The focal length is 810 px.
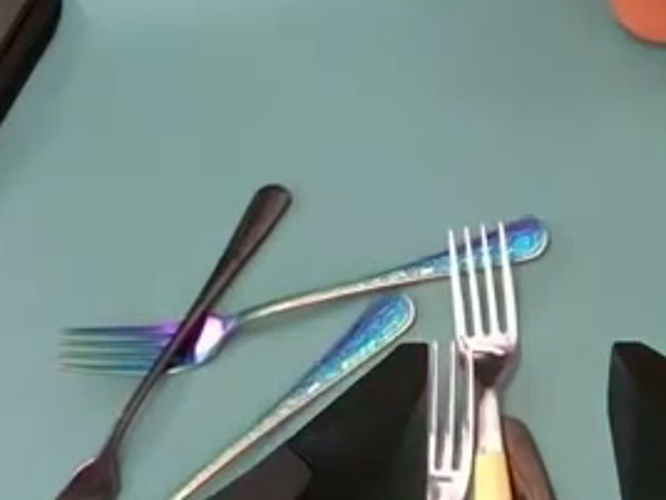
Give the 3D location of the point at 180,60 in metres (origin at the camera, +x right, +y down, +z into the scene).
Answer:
(-0.087, -0.110, 0.479)

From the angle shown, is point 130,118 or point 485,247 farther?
point 130,118

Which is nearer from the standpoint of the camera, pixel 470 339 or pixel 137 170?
pixel 470 339

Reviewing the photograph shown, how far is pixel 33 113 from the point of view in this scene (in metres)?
0.50

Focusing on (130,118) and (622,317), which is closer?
(622,317)

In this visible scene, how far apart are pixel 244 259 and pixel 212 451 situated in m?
0.09

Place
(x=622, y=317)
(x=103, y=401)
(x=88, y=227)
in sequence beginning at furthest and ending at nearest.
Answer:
1. (x=88, y=227)
2. (x=103, y=401)
3. (x=622, y=317)

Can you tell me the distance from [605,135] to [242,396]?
18.8 centimetres

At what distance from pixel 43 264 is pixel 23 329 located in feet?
0.12

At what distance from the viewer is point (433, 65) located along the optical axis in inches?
15.87

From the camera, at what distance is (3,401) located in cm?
37.0

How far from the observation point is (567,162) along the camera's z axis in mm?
337

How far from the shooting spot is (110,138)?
0.46 meters

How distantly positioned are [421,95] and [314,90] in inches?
2.40

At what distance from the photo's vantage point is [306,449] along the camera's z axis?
0.244 feet

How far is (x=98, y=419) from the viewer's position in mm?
346

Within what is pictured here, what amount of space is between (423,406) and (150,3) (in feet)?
1.57

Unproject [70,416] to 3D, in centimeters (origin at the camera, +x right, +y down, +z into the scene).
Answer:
(-10.7, 6.9, 35.2)

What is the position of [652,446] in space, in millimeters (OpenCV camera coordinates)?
(35, 22, 85)

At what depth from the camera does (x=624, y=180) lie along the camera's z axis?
321 millimetres

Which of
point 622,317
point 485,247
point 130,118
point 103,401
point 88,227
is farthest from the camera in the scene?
point 130,118

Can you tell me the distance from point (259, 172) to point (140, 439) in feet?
0.45

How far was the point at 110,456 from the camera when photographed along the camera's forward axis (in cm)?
33.0
